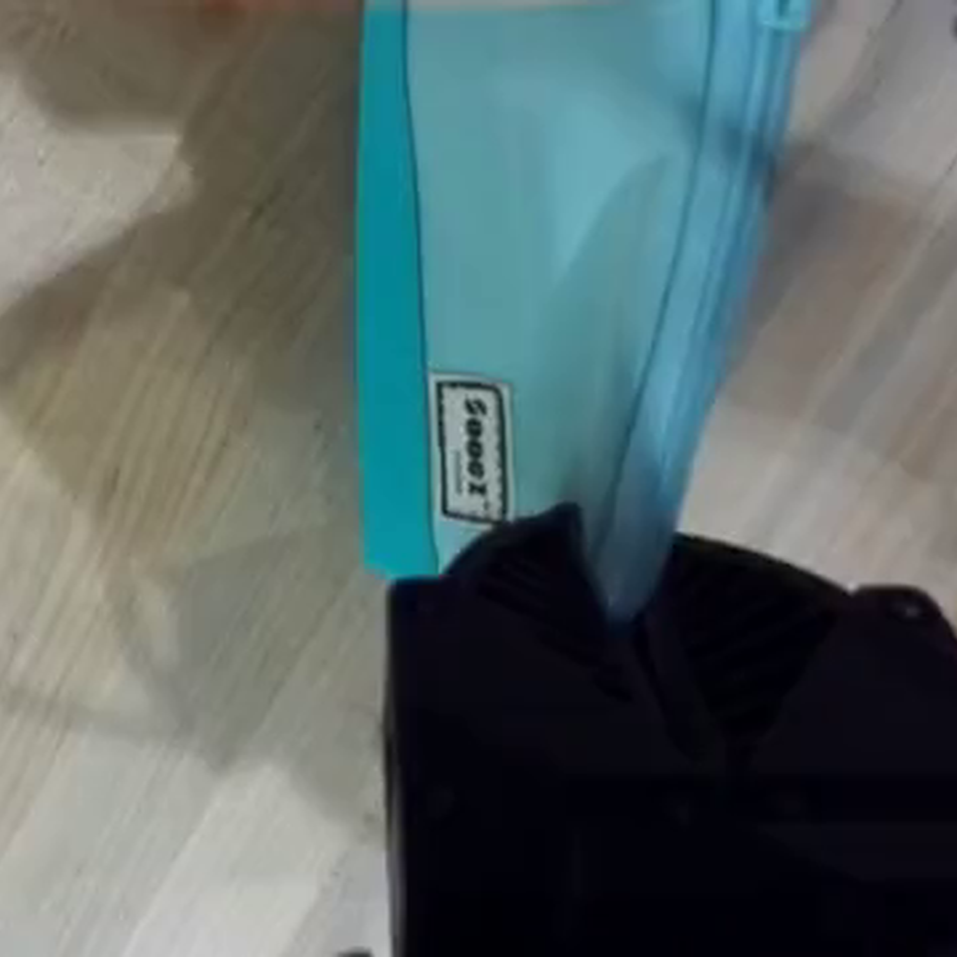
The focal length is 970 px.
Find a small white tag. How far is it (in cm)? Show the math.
Position in the image: (471, 400)
Endpoints: (469, 377), (473, 521)
Size in pixels = sqrt((473 - 469)^2 + (521 - 377)^2) = 144 px
Real size: about 3.2 cm
Depth = focal length * real size / size in pixels = 970 * 3.2 / 144 = 21.6 cm
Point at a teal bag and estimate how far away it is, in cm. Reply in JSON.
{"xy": [572, 123], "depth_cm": 18.3}
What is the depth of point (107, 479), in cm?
24.0
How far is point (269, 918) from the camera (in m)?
0.29
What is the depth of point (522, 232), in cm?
19.5
